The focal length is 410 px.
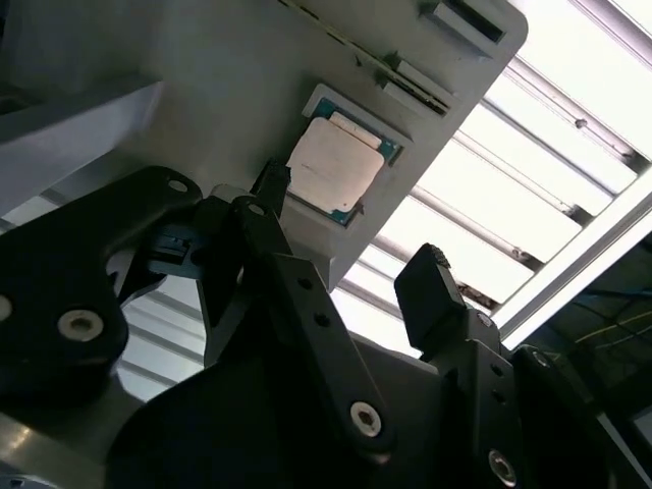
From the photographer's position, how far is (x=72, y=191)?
0.233 meters

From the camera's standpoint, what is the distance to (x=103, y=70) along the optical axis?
20.0 cm

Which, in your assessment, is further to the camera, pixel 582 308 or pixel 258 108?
pixel 582 308

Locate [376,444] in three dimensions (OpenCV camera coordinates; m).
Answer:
(0.008, 0.031, 0.061)

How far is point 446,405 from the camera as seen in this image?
0.086 metres

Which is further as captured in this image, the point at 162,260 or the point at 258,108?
the point at 258,108

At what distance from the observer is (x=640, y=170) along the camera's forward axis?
225 mm

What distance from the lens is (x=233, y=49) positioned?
19.4 cm

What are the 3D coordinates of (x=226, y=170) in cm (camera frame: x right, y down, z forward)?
(-5.4, -3.9, 22.4)

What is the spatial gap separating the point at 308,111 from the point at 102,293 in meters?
0.150

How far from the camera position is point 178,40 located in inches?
7.58

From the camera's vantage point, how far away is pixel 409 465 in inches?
2.64

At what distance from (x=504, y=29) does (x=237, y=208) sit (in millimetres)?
138

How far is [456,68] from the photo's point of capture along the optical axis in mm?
194

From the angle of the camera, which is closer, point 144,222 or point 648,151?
point 144,222

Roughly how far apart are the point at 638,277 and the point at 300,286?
4.599 feet

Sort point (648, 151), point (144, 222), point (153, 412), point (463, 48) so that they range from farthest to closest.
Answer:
point (648, 151), point (463, 48), point (144, 222), point (153, 412)

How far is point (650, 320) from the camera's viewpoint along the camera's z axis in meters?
1.251

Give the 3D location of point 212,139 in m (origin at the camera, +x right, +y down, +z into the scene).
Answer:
(-0.060, -0.055, 0.216)

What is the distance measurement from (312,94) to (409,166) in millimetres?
66

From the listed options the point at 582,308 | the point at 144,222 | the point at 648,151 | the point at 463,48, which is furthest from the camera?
the point at 582,308

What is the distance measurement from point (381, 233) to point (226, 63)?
128mm

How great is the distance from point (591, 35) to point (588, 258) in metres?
0.131
